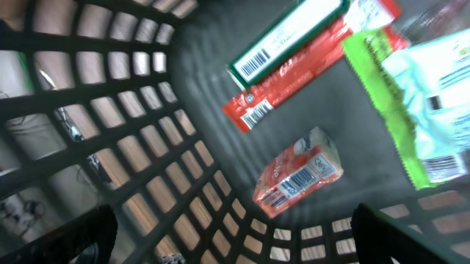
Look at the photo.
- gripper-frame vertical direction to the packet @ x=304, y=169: Down.
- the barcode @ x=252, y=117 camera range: 23 cm.
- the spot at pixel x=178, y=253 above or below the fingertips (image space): Below.
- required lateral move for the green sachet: Right.
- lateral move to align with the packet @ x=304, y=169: Right 5 cm.
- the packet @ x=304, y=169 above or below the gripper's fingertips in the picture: Above.
